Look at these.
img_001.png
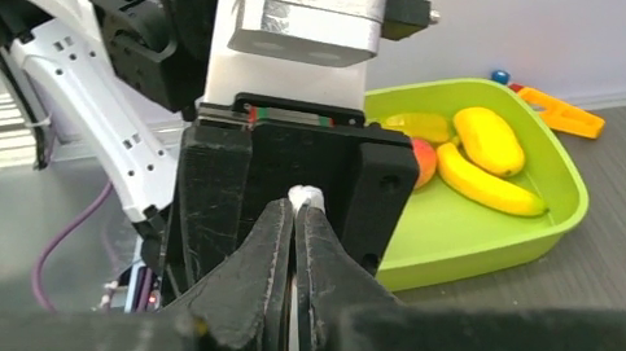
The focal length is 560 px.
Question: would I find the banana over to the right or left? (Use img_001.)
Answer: right

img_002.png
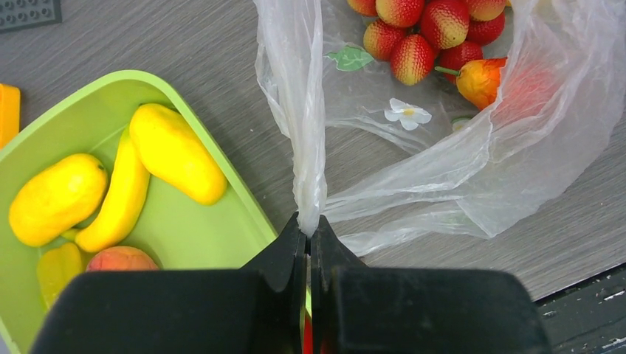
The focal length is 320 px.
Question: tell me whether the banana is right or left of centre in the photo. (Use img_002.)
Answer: left

